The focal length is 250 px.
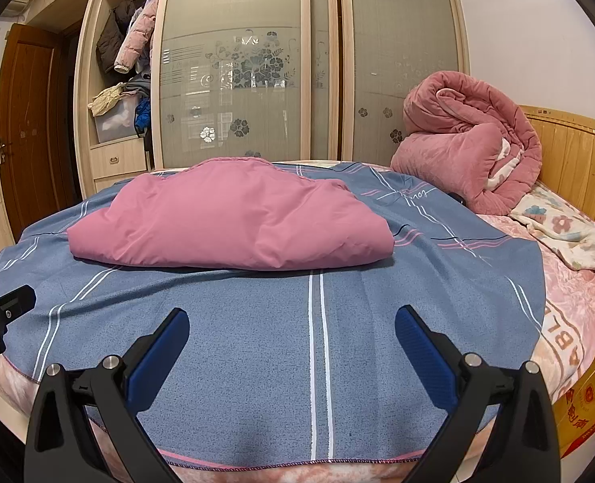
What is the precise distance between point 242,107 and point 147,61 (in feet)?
2.533

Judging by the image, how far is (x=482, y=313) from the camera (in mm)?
225

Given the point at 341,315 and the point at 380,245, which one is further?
the point at 380,245

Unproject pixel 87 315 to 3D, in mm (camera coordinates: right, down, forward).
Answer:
(-245, 88, 202)

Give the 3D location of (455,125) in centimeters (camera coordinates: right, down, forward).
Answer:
(58.5, -42.6, 70.4)

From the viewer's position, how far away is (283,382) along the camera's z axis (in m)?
0.187

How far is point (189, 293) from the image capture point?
273 mm

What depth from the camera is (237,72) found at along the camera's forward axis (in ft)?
3.224

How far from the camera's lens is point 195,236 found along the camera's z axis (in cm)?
31.1

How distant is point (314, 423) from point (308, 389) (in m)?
0.033

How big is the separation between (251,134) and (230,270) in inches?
39.66

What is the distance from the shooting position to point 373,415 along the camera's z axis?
0.157 meters

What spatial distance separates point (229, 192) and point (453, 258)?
0.380 meters

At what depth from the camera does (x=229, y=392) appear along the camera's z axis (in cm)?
17.3

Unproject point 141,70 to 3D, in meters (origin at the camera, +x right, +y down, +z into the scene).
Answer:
(-0.955, -1.049, 1.021)

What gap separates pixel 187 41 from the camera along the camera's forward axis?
2.804ft

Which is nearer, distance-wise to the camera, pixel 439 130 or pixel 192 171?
pixel 192 171

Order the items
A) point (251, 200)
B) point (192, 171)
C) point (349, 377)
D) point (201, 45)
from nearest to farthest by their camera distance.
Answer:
1. point (349, 377)
2. point (251, 200)
3. point (192, 171)
4. point (201, 45)

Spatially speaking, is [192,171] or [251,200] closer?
[251,200]

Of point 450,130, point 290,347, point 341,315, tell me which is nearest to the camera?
point 290,347

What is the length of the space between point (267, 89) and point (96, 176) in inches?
45.95

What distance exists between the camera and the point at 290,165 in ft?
3.329

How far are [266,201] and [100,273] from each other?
28.7cm
